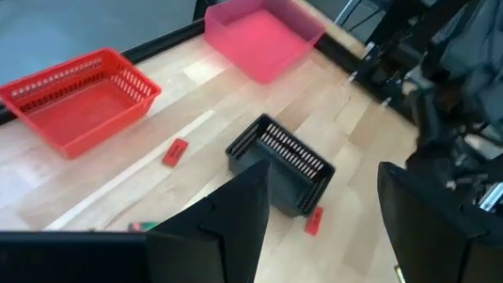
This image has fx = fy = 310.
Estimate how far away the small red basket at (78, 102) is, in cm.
44.1
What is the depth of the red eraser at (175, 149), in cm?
49.8
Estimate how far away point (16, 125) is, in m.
0.396
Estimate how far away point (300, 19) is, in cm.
78.0
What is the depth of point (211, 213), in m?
0.065
